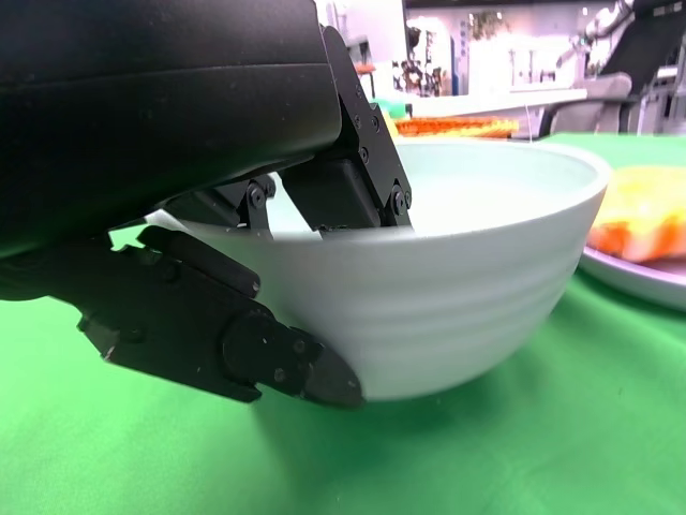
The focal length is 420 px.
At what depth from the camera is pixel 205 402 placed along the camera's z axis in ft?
0.675

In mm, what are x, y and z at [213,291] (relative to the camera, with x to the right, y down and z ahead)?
(-30, 7, 92)

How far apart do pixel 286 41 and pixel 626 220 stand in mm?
268

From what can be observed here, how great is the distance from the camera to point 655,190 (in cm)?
28.9

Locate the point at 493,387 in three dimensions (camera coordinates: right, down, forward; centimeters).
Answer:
(6.7, 6.1, 19.7)

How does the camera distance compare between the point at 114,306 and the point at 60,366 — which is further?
the point at 60,366

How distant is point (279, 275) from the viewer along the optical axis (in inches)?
4.92

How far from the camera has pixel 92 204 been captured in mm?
64

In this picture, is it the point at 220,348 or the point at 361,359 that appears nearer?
the point at 220,348

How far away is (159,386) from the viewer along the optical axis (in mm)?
220

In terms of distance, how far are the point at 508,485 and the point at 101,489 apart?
6.19 inches

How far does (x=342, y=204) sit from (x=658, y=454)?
0.502 ft

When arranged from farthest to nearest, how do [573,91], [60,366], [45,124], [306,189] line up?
[573,91] > [60,366] > [306,189] > [45,124]

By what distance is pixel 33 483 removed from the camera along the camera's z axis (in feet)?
0.560

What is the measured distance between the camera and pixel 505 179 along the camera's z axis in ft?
0.790

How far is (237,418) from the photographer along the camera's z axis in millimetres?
193

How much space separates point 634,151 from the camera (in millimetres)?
607

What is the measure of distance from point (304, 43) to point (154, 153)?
3.8cm

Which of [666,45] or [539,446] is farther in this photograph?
[666,45]

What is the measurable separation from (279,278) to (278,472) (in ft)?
0.287

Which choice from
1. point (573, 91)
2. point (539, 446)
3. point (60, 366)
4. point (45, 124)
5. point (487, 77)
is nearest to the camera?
point (45, 124)

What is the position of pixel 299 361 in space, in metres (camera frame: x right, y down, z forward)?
(-0.014, 0.027, 0.112)

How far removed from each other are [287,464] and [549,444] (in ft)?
0.343
